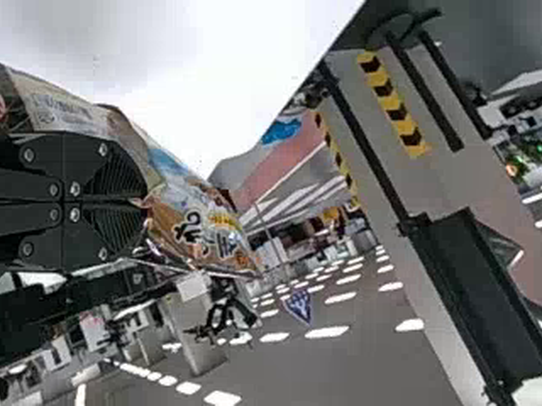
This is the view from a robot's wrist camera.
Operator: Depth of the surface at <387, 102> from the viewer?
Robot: 243.0 centimetres or so.
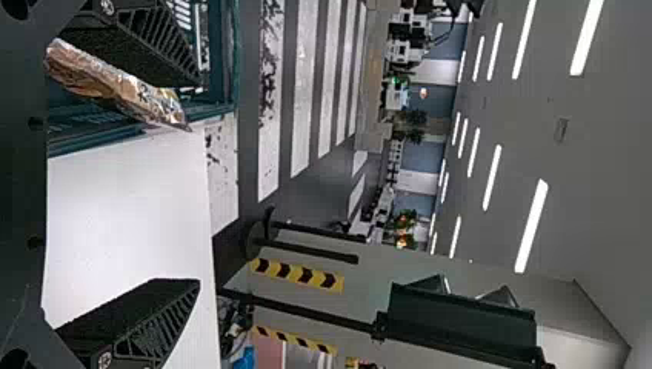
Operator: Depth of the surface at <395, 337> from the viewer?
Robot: 168.8 centimetres or so.
